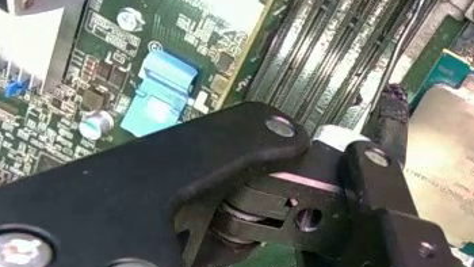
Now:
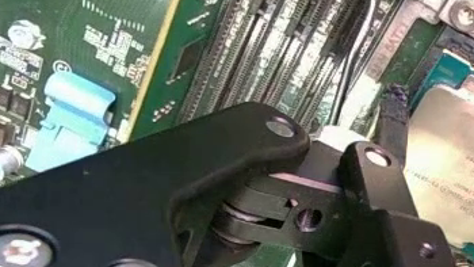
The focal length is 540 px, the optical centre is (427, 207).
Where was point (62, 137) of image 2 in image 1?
[151, 104]
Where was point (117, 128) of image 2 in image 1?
[194, 98]
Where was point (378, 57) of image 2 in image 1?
[414, 46]
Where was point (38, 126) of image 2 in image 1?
[131, 94]
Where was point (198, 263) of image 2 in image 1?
on the gripper
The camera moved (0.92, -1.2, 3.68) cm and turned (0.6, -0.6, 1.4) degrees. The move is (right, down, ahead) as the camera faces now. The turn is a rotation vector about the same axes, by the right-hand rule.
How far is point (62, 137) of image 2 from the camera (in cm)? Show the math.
Same point in image 1: (151, 104)
Lens distortion: small
Without the rotation = (151, 104) rotated by (-0.6, 0.6, -1.4) degrees = (156, 117)
Disparity in x = 156 - 62 = 94 px
Pixels from centre = 156 - 427 = -271 px
Depth = (focal length * move right - pixels from centre * move ahead) / disparity = (540 * 0.92 - (-271) * 3.68) / 94 = (496.8 - (-997.28)) / 94 = 1494.08 / 94 = 15.9 cm
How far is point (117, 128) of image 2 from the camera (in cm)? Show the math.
Same point in image 1: (194, 98)
Lens distortion: small
Without the rotation = (194, 98) rotated by (-0.6, 0.6, -1.4) degrees = (199, 110)
Disparity in x = 199 - 117 = 82 px
Pixels from centre = 199 - 427 = -228 px
Depth = (focal length * move right - pixels from centre * move ahead) / disparity = (540 * 0.92 - (-228) * 3.68) / 82 = (496.8 - (-839.04)) / 82 = 1335.84 / 82 = 16.3 cm
